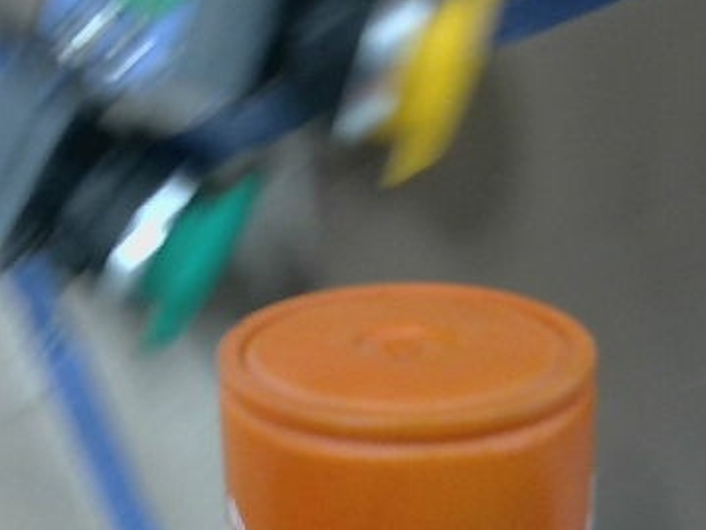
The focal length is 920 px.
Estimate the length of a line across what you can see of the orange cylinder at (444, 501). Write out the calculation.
True span ~ 4.4 cm
Edge pixels: (228, 501), (592, 501)
Span in the image = 592 - 228 = 364 px
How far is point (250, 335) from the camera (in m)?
0.117
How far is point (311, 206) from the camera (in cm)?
20.8
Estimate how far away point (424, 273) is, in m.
0.211
